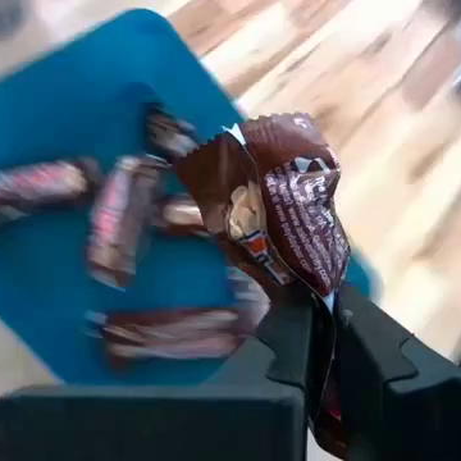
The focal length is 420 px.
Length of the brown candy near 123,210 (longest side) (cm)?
8.6 cm
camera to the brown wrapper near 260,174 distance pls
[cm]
9.3 cm
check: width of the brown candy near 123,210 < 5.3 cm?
yes
